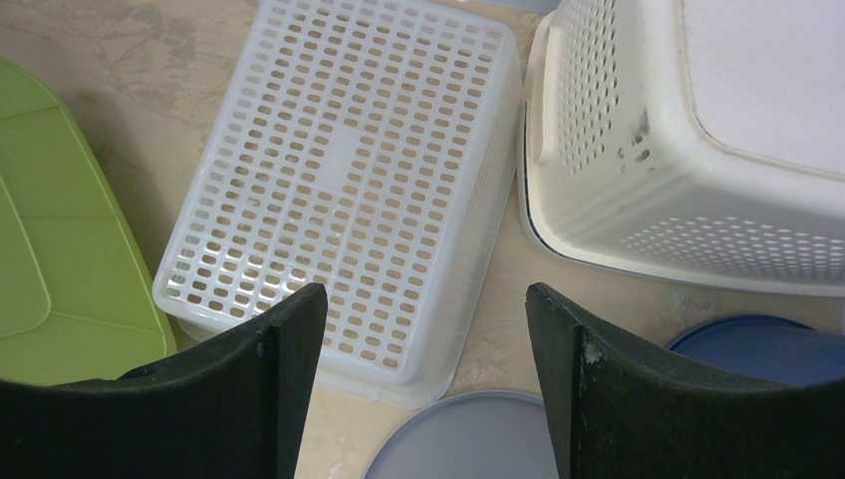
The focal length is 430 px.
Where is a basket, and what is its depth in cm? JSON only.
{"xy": [345, 180], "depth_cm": 30.5}
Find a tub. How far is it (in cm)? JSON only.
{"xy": [60, 259], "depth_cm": 37.5}
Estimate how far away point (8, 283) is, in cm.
38.8
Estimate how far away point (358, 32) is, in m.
0.319
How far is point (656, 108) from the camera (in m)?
0.209
